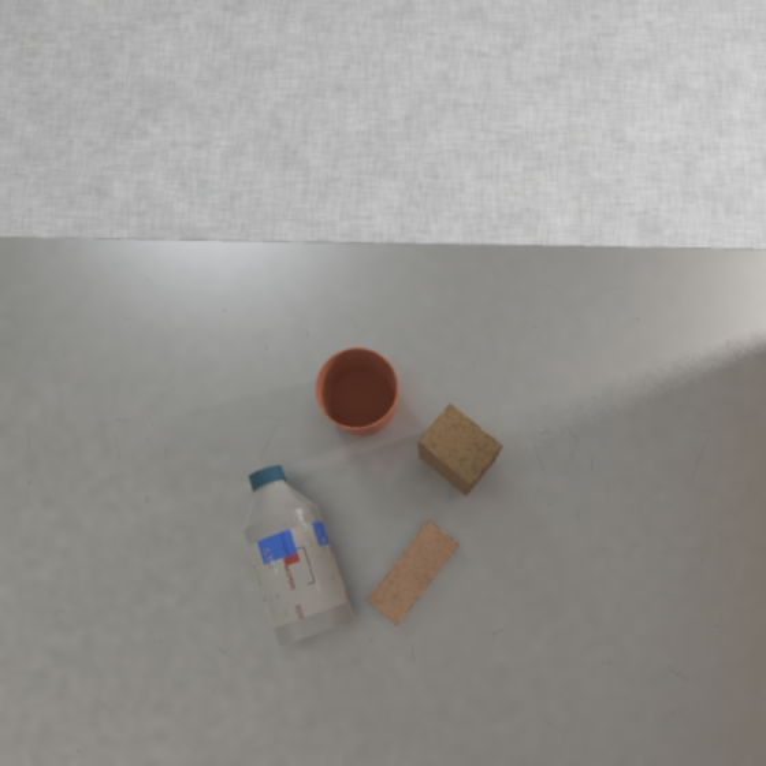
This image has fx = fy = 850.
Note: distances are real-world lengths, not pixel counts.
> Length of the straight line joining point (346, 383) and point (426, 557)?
Approx. 6.8 inches
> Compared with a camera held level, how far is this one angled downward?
Approx. 77°
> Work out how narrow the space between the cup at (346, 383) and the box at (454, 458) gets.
Approx. 1.4 inches
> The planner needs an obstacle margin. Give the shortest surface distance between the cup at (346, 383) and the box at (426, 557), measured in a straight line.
Approx. 3.5 inches
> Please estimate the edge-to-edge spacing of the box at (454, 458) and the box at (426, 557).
Approx. 1.5 inches
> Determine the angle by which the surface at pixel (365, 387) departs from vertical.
Approx. 90°
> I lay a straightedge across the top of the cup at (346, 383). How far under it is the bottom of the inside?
Approx. 2.4 inches
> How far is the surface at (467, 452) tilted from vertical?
Approx. 90°
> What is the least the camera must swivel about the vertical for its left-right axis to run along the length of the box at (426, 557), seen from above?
Approx. 51°
